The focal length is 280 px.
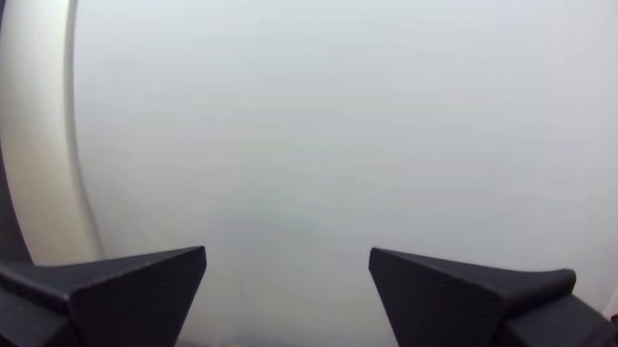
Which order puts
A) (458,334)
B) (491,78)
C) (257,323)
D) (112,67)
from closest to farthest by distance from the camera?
(458,334) → (491,78) → (112,67) → (257,323)

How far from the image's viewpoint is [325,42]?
1.362 feet

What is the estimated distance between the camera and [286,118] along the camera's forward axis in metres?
0.460

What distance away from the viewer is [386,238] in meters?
0.508

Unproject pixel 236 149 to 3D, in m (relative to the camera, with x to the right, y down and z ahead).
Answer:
(-0.130, -0.045, 0.483)

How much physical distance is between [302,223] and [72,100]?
0.622m

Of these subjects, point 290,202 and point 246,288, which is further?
point 246,288

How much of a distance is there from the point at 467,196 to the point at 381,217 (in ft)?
0.582

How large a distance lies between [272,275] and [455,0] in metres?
0.643

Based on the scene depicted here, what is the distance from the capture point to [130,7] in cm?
40.4

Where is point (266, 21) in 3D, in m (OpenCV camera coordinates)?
(-0.066, -0.256, 0.410)

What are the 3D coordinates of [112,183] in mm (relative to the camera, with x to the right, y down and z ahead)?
(-459, 20, 532)

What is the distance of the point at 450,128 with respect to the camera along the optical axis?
43.6 centimetres

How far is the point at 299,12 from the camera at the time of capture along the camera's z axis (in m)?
0.401

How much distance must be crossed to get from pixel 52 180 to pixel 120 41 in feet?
1.483

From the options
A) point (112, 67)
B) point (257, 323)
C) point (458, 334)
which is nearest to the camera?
point (458, 334)

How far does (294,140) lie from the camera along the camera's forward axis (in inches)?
18.49

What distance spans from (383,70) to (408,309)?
1.352 ft

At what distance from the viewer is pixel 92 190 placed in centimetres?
54.6

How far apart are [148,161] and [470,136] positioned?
24.63 inches

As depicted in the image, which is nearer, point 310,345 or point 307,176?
point 307,176

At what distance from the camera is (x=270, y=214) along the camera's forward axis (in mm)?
514

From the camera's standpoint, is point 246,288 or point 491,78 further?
point 246,288
